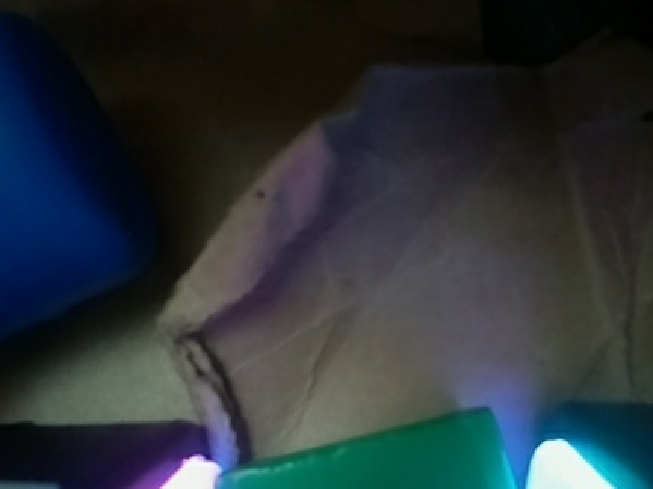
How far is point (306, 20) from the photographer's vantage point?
2.83 inches

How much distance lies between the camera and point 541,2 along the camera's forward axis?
0.207 feet

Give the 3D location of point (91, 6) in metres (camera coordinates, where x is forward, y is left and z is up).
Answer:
(0.072, 0.034, 0.034)

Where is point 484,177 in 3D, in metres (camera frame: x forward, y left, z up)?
(0.064, -0.020, 0.009)

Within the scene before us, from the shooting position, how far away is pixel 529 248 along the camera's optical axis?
2.45 inches

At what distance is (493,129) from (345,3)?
0.028m

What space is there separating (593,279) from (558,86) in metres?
0.026

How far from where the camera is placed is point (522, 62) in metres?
0.066

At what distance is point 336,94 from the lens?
7.0cm

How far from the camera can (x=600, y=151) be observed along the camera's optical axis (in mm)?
64

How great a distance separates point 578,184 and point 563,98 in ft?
0.039

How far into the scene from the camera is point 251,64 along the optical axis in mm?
72

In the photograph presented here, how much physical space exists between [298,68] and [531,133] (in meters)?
0.033

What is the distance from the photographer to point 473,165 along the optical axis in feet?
0.212

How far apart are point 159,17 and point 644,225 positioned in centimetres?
7.2

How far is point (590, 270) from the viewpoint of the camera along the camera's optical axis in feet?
0.200

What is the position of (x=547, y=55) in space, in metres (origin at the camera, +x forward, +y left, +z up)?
(0.065, -0.029, 0.025)

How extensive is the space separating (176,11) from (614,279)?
0.070 m
